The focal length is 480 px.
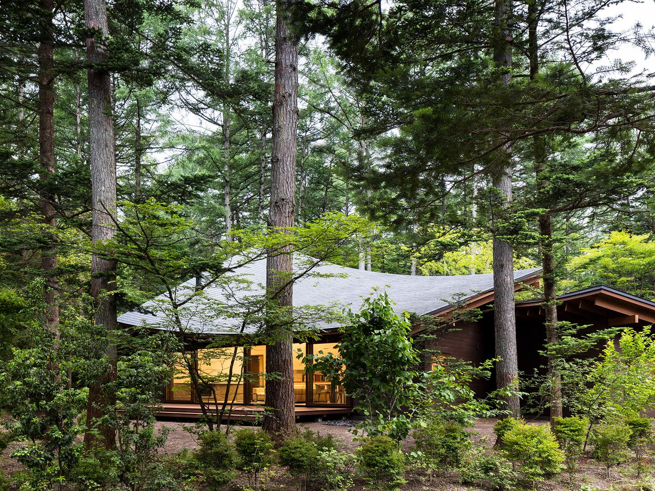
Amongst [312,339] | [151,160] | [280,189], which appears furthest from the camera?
[151,160]

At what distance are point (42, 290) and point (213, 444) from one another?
96.3 inches

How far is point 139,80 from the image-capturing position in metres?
7.78

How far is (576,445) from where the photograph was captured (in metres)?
6.57

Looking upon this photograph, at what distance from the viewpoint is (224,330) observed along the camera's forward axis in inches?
308

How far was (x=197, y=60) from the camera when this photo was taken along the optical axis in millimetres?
8318

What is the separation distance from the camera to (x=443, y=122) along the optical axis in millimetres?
4411

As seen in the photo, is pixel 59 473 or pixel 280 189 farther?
pixel 280 189

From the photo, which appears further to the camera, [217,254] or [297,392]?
[297,392]

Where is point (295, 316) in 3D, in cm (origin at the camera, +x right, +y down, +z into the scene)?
(-46, 101, 672)

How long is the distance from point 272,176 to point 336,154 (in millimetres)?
12814

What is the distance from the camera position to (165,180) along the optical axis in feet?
29.6

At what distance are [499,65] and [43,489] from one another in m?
7.63

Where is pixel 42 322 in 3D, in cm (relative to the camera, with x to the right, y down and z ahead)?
(-281, 76, 467)

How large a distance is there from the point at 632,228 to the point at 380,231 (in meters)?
17.6

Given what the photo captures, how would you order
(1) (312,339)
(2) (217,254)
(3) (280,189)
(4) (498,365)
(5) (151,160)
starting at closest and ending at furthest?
(2) (217,254) < (3) (280,189) < (4) (498,365) < (1) (312,339) < (5) (151,160)

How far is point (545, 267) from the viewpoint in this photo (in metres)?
7.72

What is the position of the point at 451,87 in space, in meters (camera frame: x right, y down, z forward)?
(1.12, -1.43, 4.31)

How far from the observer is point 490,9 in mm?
4273

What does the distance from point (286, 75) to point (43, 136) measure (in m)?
6.37

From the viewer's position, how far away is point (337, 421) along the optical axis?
11071 mm

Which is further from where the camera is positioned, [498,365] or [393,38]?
[498,365]

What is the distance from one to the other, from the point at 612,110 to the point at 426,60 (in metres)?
2.86
